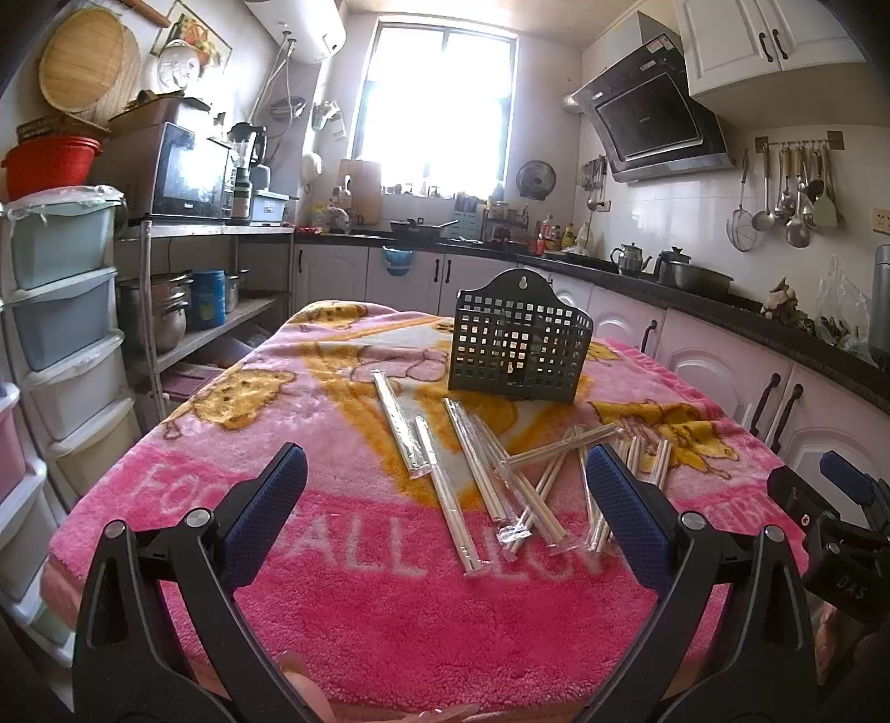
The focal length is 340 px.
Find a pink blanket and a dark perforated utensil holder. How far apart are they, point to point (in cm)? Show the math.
Pink blanket: at (356, 612), depth ≈ 14.4 cm
Dark perforated utensil holder: at (520, 347), depth ≈ 42.9 cm
Offset in the image plane ≈ 20.8 cm
Depth offset = 42.9 - 14.4 = 28.5 cm
Distance = √(offset in the image plane² + depth offset²) = √(20.8² + 28.5²) = 35.3 cm
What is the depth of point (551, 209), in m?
2.252
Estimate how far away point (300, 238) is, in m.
1.675
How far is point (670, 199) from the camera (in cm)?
125.7
